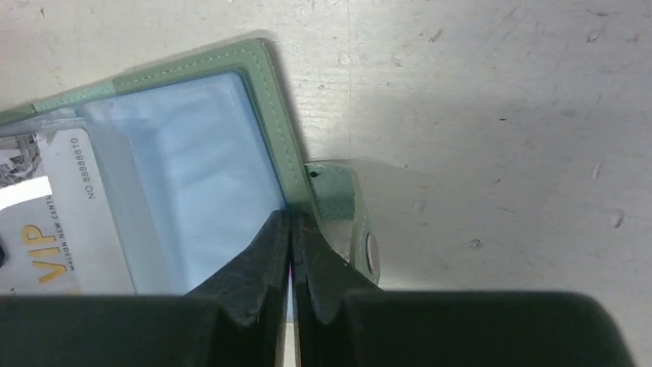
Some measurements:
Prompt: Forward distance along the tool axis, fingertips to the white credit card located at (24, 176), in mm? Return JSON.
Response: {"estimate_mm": 21}

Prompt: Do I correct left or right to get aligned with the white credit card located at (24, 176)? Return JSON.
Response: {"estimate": "left"}

